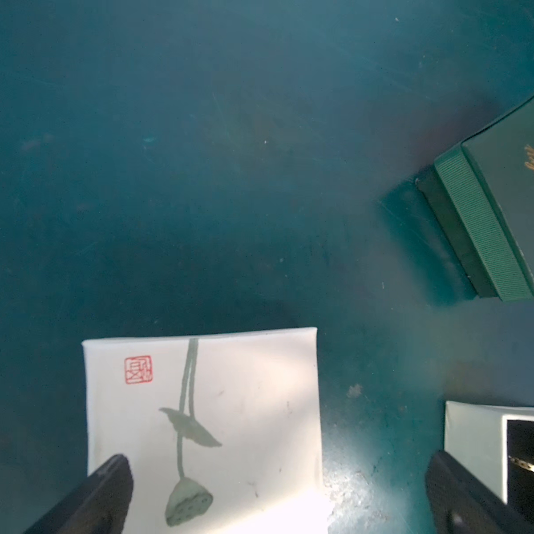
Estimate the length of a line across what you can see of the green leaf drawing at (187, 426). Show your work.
Physical size ≈ 2.1 cm
Opposite edges: (168, 417), (220, 443)
Size in pixels = √((220 − 168)² + (443 − 417)²) = 58 px
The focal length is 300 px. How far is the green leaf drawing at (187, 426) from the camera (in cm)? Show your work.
Distance = focal length × physical size ÷ size in pixels = 300 × 2.1 ÷ 58 = 10.9 cm
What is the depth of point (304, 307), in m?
0.148
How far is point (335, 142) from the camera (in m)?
0.163
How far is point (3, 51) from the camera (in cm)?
12.0
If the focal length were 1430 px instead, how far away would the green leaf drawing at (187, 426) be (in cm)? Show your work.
Distance = focal length × physical size ÷ size in pixels = 1430 × 2.1 ÷ 58 = 51.8 cm
